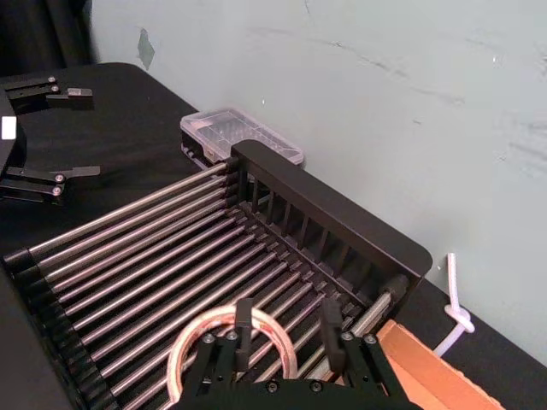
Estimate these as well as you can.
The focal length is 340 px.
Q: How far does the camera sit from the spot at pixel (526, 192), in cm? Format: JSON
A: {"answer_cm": 25.4}
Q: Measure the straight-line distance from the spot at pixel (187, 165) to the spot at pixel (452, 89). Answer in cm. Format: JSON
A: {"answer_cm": 32.4}
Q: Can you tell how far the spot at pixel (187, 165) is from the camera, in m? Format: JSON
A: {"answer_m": 0.456}
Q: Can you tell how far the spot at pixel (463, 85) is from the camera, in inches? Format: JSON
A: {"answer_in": 10.1}
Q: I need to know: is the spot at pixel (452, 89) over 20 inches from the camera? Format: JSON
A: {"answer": false}
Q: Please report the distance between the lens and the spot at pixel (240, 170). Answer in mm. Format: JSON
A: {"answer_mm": 349}
